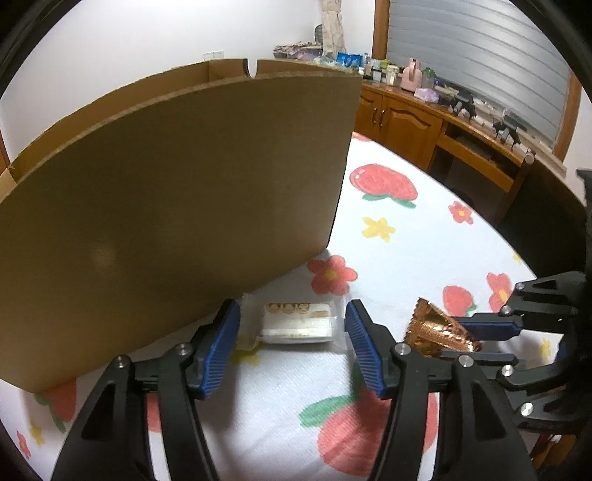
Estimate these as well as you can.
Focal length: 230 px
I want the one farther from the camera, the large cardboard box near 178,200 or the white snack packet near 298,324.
the white snack packet
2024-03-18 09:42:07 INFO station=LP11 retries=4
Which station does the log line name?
LP11
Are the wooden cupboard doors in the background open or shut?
The wooden cupboard doors are shut.
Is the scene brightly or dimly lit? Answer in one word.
Brightly
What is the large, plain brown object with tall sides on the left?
A cardboard box
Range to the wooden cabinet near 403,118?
98.7 cm
